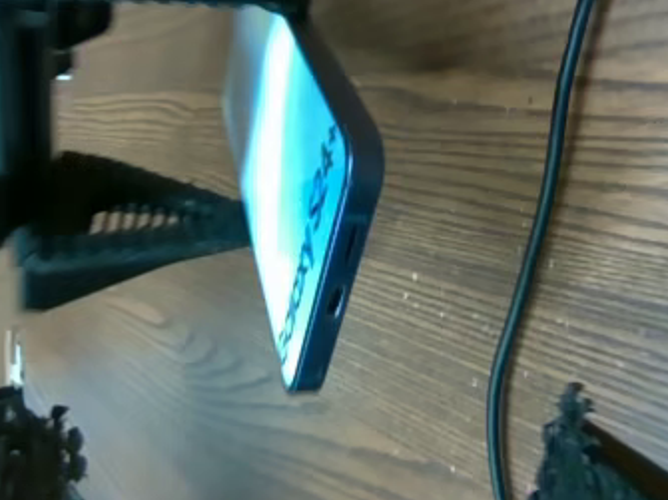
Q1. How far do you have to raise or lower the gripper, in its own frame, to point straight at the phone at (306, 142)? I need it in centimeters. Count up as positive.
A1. 2.4

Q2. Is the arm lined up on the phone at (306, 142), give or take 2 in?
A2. yep

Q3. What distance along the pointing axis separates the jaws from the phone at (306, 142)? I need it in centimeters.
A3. 6.9

